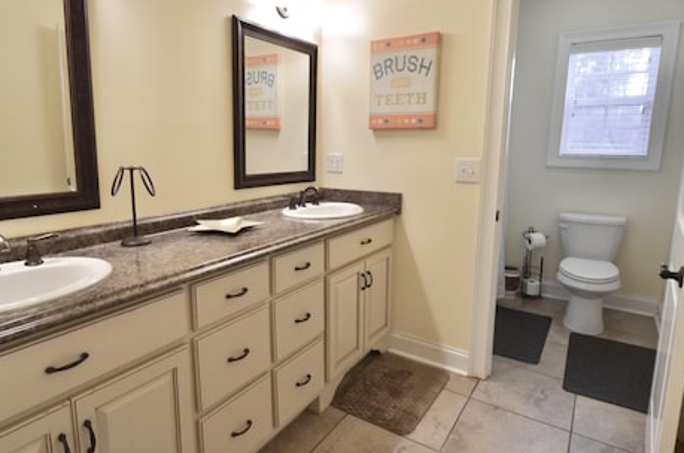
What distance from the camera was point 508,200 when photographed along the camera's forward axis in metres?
3.47

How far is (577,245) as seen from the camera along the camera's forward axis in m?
3.16

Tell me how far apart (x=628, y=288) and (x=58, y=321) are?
3.55 m

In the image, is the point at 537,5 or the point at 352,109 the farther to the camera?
the point at 537,5

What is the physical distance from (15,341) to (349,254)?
1378 millimetres

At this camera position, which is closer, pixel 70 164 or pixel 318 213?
pixel 70 164

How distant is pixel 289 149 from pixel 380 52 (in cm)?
74

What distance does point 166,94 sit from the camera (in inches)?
63.4

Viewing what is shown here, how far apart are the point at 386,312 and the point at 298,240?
3.47ft

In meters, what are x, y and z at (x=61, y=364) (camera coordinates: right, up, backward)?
(-0.65, -0.32, -0.93)

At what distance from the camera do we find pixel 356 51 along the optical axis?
7.70 feet

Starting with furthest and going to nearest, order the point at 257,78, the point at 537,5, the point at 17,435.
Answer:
the point at 537,5, the point at 257,78, the point at 17,435

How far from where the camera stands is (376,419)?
2001 mm

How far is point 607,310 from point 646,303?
0.24 m

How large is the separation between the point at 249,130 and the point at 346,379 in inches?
55.8

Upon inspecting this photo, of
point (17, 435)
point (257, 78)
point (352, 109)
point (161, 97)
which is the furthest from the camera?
point (352, 109)

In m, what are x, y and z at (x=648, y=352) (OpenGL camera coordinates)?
(1.80, -0.73, -2.69)

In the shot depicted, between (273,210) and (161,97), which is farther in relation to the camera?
(273,210)

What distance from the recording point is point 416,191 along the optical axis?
7.68 ft

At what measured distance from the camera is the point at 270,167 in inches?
87.5

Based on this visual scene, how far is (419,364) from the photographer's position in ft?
8.18

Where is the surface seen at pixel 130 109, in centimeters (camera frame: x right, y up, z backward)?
(-81, 45, -149)

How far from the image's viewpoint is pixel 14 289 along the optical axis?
1111 millimetres
